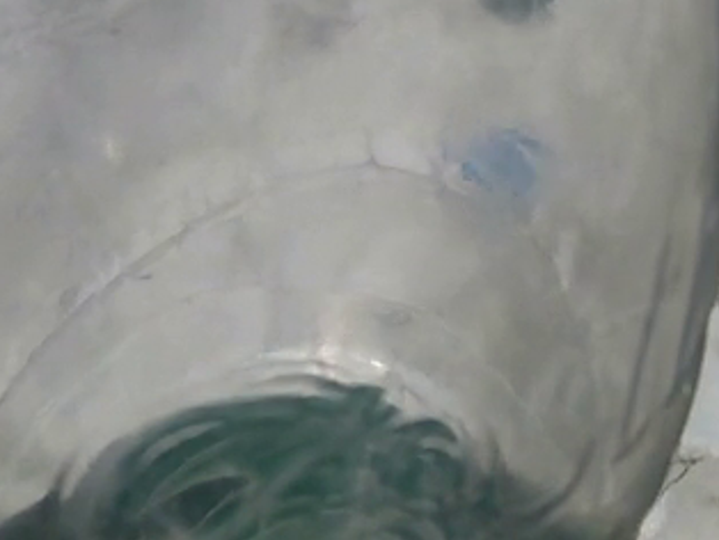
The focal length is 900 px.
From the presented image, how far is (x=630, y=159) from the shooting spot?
1.082 feet

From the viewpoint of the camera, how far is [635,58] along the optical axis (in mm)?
357

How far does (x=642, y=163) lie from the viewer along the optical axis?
329mm

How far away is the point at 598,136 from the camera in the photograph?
0.335 metres

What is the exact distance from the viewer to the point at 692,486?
267 millimetres

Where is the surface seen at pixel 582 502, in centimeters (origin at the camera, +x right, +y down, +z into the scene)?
(6.5, 6.8, 25.9)

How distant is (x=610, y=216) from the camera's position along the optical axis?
0.315 m

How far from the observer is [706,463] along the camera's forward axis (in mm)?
271

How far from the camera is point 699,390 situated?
0.285 metres

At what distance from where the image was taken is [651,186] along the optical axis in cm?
32.4
